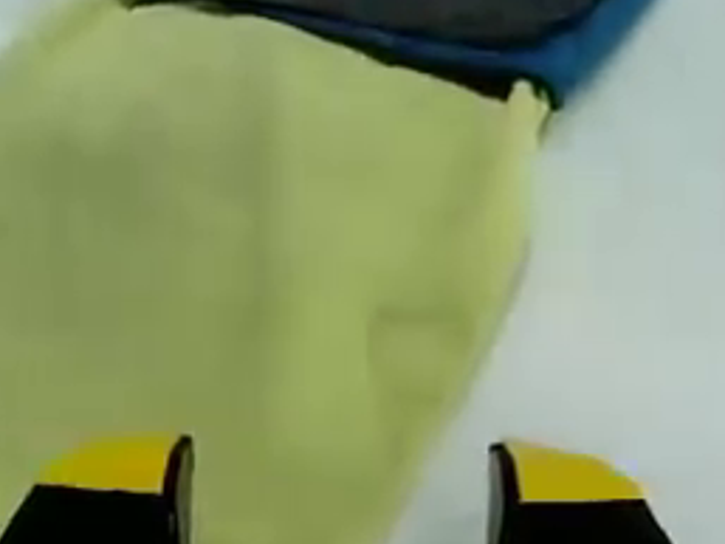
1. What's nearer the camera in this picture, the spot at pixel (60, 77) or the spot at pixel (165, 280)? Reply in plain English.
Pretty sure it's the spot at pixel (165, 280).
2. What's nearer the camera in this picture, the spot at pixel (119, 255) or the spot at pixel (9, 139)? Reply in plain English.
Pretty sure it's the spot at pixel (119, 255).
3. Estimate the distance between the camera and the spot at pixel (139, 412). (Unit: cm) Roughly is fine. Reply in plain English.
The depth is 18cm.
